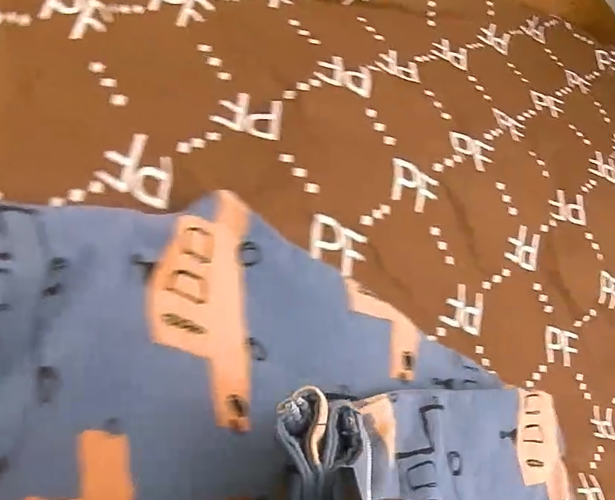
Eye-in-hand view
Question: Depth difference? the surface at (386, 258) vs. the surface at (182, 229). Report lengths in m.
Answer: About 0.075 meters

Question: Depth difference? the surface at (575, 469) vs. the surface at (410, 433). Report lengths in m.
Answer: About 0.085 meters

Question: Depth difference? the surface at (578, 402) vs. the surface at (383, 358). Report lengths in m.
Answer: About 0.103 meters

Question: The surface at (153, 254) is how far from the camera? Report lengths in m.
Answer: About 0.189 meters

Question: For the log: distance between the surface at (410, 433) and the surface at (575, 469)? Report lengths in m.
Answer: About 0.165 meters

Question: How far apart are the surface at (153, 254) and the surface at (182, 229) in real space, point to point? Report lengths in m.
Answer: About 0.016 meters

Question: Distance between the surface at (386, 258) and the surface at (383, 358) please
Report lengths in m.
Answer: About 0.056 meters

